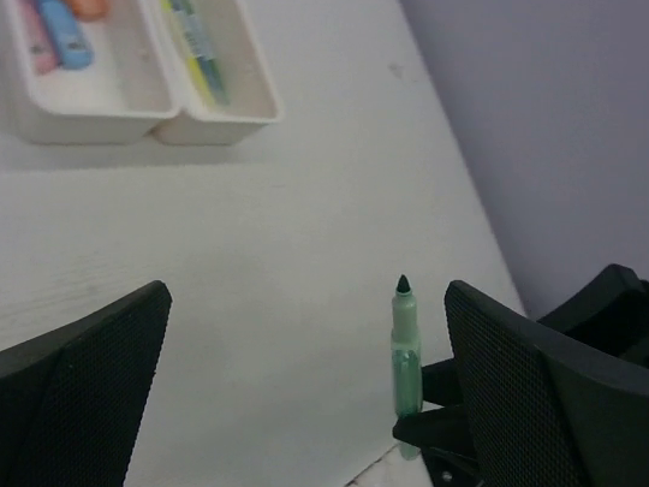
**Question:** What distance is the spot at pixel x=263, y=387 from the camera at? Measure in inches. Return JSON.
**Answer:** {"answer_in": 15}

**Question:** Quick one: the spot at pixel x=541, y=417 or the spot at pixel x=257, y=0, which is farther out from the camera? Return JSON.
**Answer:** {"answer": "spot at pixel x=257, y=0"}

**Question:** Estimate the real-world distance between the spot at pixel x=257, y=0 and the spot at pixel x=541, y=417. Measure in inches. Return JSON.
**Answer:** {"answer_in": 22}

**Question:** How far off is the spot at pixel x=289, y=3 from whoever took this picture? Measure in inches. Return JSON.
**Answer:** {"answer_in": 23}

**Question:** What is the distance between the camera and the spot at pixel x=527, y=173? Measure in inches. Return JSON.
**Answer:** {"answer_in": 29}

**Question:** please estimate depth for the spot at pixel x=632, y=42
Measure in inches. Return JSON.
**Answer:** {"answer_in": 24}

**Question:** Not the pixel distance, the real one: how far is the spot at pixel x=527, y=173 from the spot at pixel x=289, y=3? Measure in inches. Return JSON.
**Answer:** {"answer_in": 17}

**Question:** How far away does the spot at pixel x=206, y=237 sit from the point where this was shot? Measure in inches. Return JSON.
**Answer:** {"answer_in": 15}

